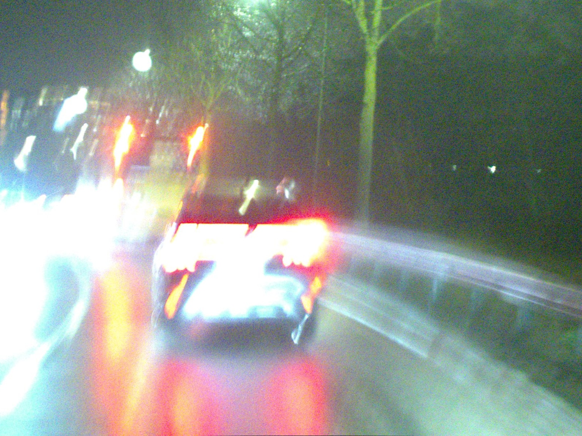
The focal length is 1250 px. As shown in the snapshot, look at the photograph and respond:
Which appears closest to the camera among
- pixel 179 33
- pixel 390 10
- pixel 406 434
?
pixel 406 434

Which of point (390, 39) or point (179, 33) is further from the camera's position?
point (179, 33)

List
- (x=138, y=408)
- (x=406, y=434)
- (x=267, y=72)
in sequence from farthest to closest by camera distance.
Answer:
(x=267, y=72) → (x=138, y=408) → (x=406, y=434)

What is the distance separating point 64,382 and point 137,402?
104cm

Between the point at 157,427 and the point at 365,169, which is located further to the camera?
the point at 365,169

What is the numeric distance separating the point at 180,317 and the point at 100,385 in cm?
241

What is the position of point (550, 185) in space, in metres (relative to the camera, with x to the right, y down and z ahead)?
(8.00, -1.00, 38.39)

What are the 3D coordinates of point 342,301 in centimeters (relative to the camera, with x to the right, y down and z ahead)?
(52, 84, 1253)

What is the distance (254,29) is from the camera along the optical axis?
119 feet

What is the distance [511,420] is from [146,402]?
8.77 feet

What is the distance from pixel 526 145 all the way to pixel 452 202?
4896mm

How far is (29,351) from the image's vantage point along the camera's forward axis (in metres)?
12.1

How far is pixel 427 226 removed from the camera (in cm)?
4551

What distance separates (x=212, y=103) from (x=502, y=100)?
15.2 m

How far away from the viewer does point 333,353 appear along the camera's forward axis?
12.4 metres

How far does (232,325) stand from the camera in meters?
12.4

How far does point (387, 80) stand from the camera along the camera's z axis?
82.5 ft

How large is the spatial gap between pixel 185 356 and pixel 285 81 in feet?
84.1

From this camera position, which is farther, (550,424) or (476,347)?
(476,347)

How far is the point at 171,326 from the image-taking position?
1226cm

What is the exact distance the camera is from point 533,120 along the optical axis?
38.3m

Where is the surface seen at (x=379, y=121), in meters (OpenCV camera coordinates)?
(1.79, -1.94, 25.16)

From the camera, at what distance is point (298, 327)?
12472 mm
